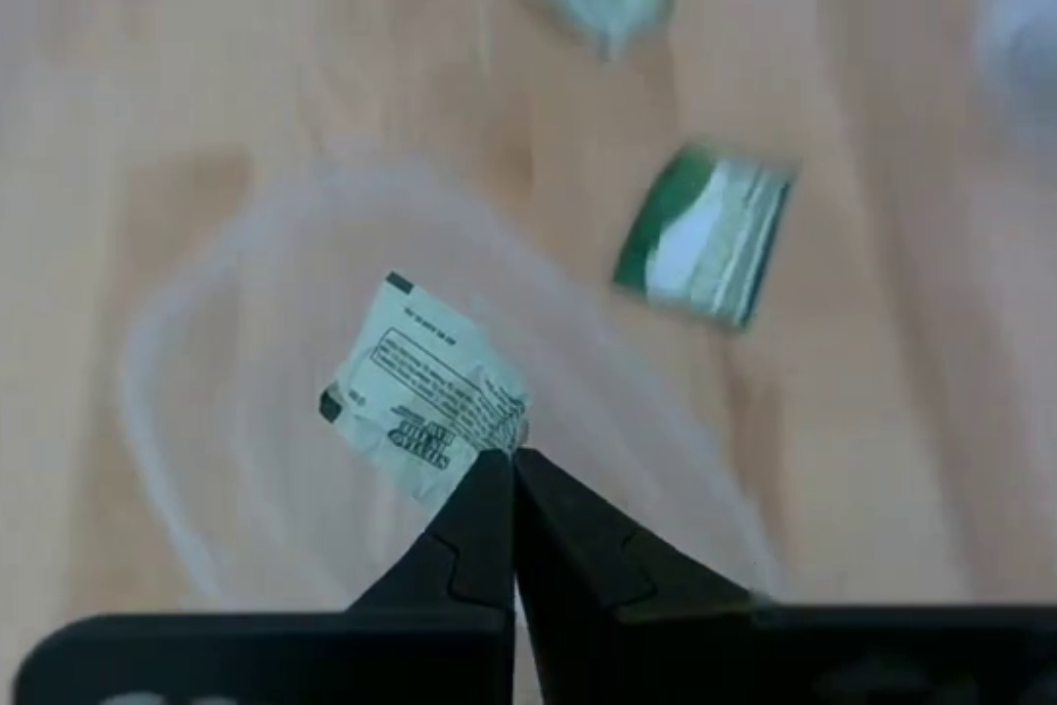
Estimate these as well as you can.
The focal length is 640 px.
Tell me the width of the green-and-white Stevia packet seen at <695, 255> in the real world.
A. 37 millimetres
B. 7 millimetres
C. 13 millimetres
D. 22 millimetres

A

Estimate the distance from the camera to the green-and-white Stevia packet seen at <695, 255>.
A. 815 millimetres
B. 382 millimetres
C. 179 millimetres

C

